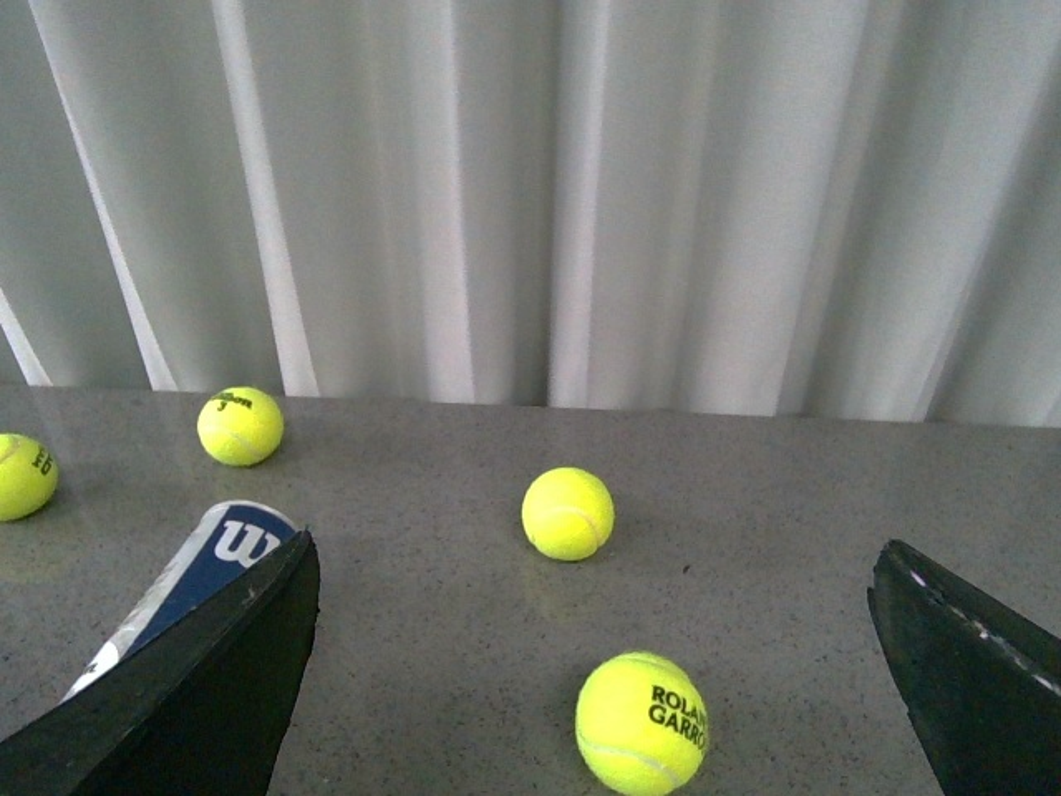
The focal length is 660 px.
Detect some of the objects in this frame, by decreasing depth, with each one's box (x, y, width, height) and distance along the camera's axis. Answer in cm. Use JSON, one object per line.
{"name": "yellow tennis ball", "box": [197, 386, 86, 80], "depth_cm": 55.6}
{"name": "yellow tennis ball", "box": [0, 433, 58, 88], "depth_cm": 50.9}
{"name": "yellow tennis ball", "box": [522, 468, 93, 93], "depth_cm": 46.4}
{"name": "yellow tennis ball", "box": [575, 652, 135, 144], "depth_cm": 31.0}

